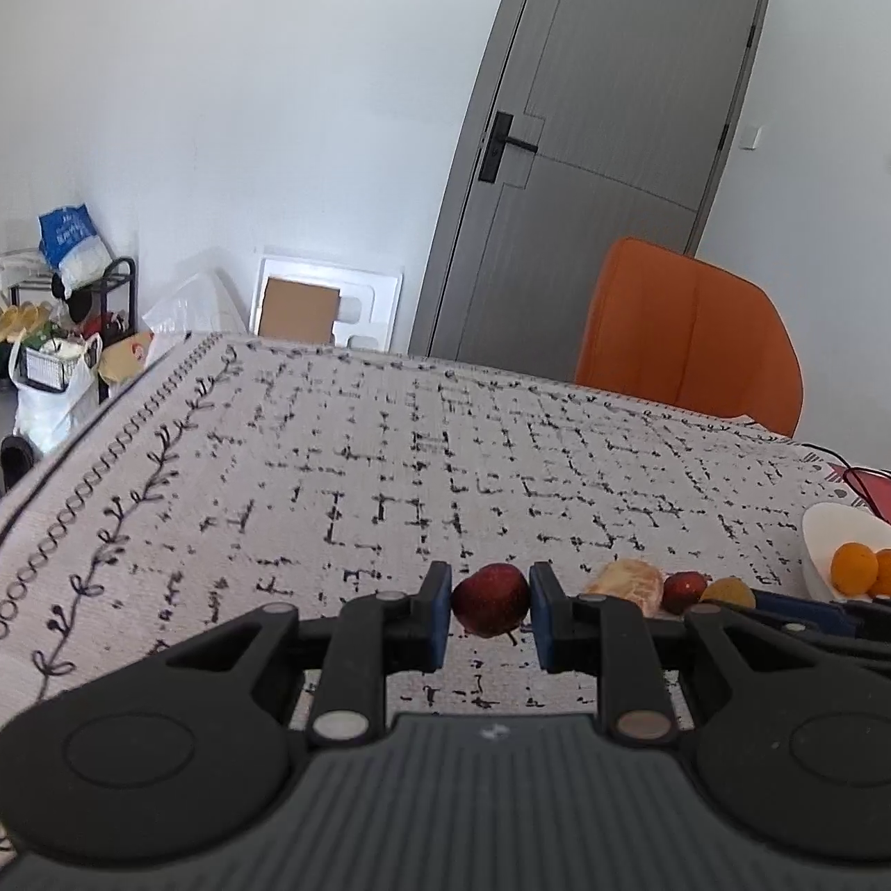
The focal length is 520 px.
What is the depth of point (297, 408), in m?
0.34
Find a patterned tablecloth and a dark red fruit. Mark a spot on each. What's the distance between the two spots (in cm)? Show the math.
Patterned tablecloth: at (429, 461), depth ≈ 32.4 cm
Dark red fruit: at (490, 591), depth ≈ 12.9 cm
Gap across the image ≈ 4.9 cm
Depth gap = 32.4 - 12.9 = 19.5 cm
Total distance = √(gap across the image² + depth gap²) = √(4.9² + 19.5²) = 20.1 cm
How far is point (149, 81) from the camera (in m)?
1.04
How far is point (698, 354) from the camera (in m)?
0.82
